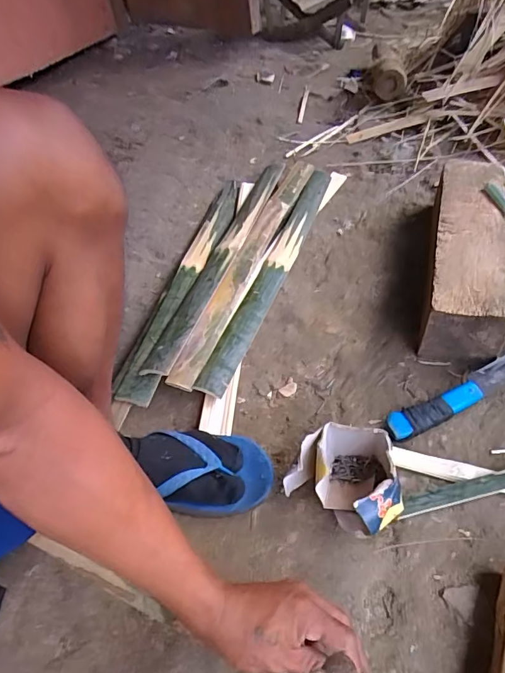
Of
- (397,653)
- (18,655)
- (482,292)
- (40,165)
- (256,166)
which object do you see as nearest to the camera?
(40,165)

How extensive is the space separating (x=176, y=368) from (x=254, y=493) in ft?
0.698

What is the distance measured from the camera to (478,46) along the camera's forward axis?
3.931ft

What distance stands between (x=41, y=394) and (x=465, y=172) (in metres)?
0.850

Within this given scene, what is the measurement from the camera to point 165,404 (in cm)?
67.8

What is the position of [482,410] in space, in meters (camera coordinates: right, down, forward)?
(0.311, 0.100, 0.613)

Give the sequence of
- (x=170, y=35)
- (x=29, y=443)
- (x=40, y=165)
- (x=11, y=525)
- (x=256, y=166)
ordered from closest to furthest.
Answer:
(x=40, y=165), (x=29, y=443), (x=11, y=525), (x=256, y=166), (x=170, y=35)

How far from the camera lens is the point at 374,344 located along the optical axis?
69.6 cm

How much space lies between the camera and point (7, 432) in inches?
11.27

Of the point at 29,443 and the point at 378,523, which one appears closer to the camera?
the point at 29,443

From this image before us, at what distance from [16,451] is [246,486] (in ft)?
1.063

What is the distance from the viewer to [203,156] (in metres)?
1.165

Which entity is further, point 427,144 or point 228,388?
point 427,144

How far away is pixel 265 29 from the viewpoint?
2099 millimetres

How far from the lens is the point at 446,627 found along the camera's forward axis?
0.453 meters

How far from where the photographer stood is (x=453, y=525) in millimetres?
513

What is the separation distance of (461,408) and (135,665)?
47.2 cm

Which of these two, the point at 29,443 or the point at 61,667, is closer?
the point at 29,443

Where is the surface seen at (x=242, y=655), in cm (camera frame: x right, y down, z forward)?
(-0.8, 25.4, 37.0)

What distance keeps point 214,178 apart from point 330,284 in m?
0.431

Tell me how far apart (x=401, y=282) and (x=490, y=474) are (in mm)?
348

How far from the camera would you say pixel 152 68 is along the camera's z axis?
191.6 centimetres

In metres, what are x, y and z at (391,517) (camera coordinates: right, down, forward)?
(0.146, 0.190, 0.481)
